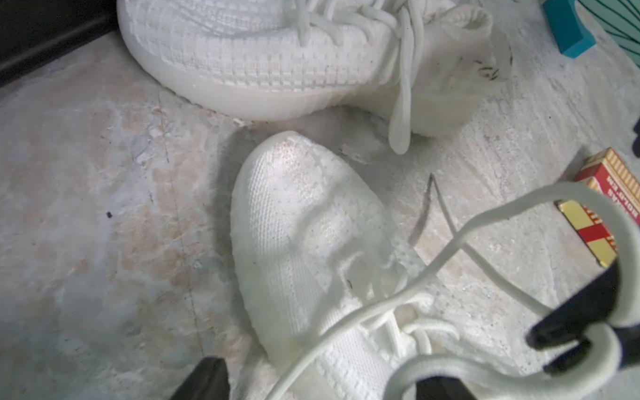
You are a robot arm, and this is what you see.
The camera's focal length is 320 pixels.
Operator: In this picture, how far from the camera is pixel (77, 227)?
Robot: 14.8cm.
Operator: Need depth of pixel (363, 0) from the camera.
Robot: 17.4cm.
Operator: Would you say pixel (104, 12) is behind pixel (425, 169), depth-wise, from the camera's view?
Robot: Nope.
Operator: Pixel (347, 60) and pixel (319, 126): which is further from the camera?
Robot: Pixel (319, 126).
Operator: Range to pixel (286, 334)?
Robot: 14.5cm.
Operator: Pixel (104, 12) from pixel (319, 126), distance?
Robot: 13.3cm.
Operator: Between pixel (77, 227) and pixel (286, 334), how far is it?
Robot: 10.8cm.
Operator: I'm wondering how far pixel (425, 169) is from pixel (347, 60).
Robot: 10.5cm.
